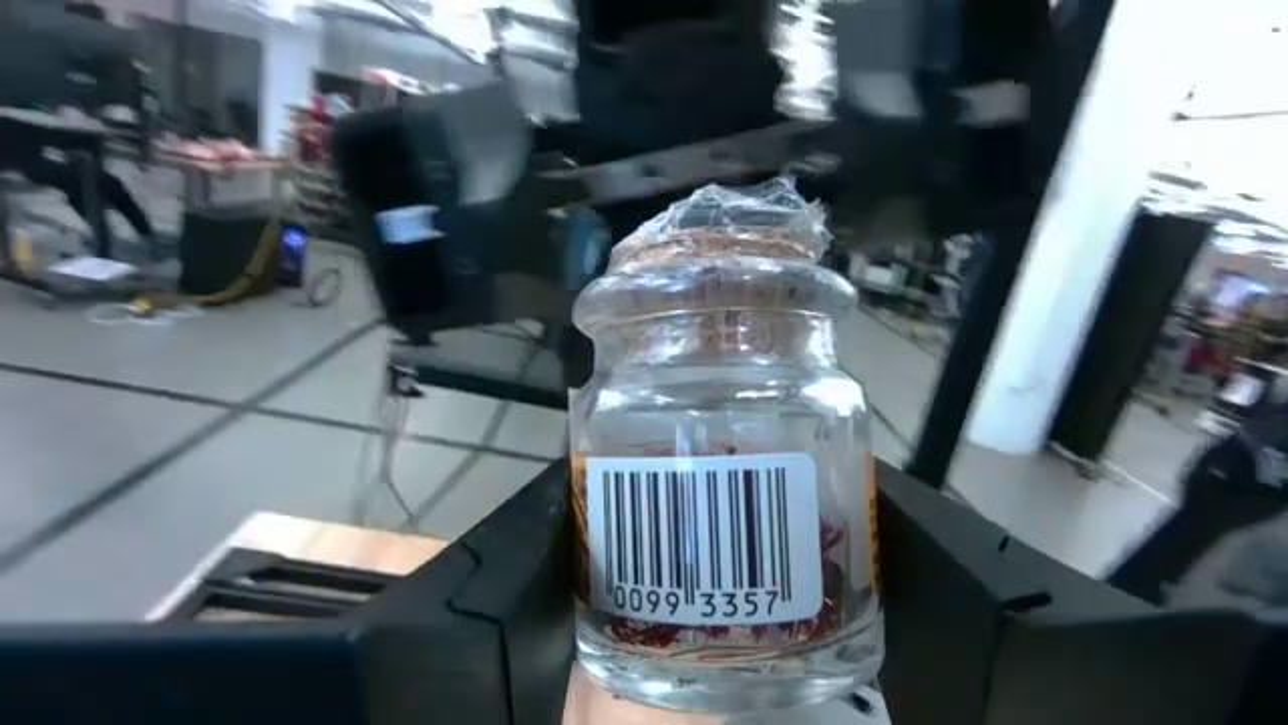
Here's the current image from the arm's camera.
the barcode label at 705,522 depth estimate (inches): 3
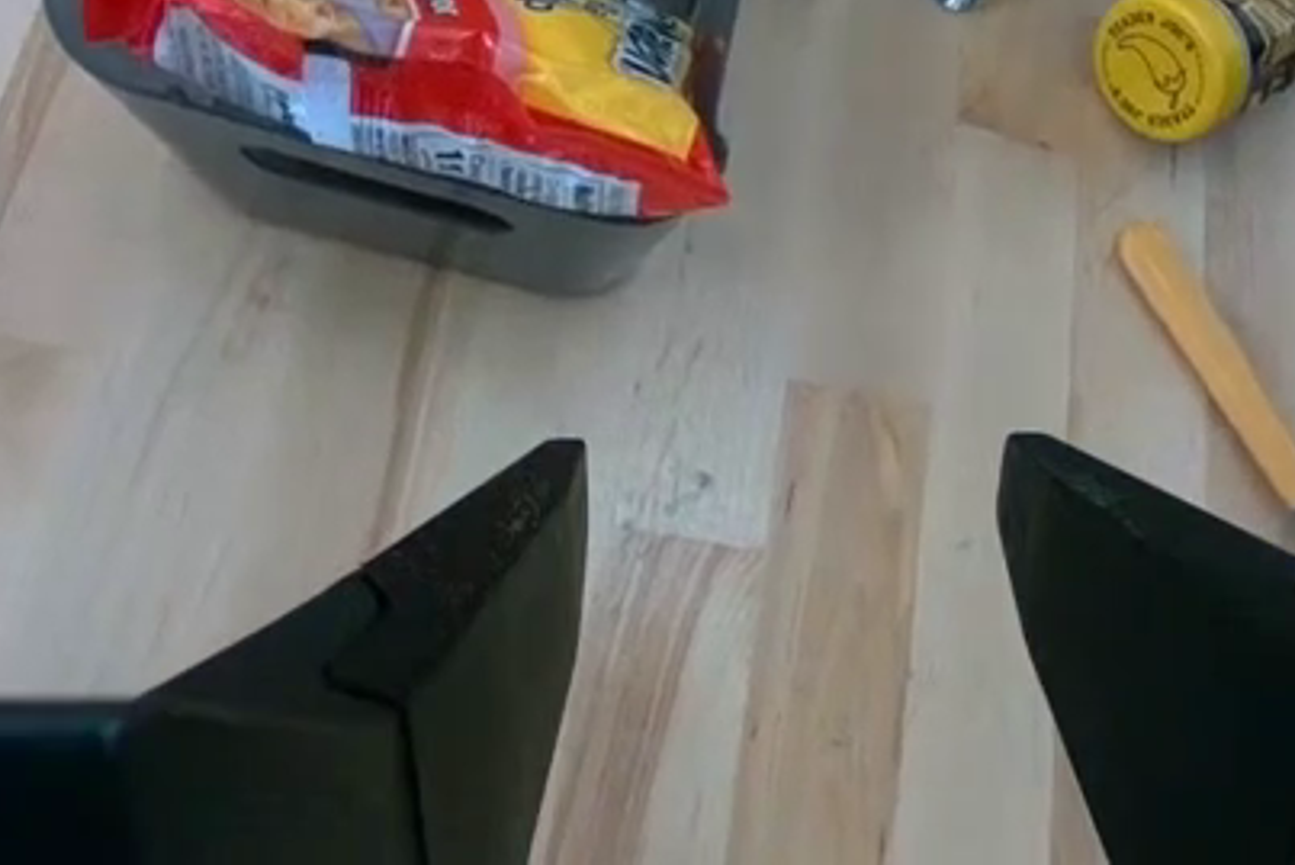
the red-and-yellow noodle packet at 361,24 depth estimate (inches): 7
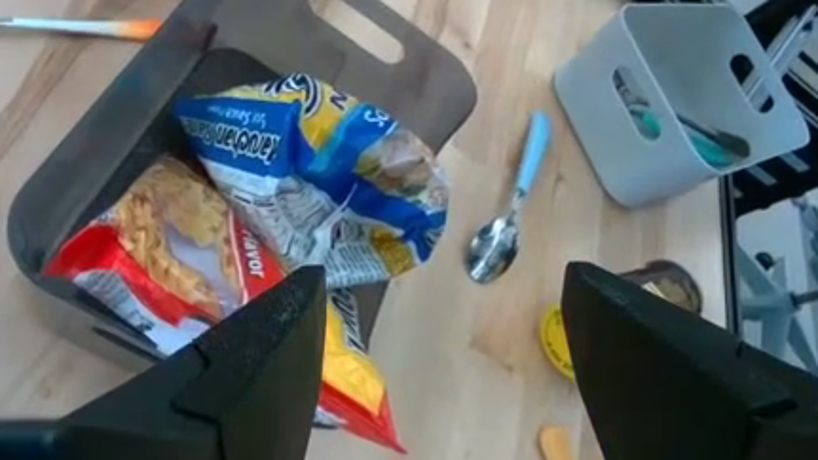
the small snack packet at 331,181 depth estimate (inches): 9
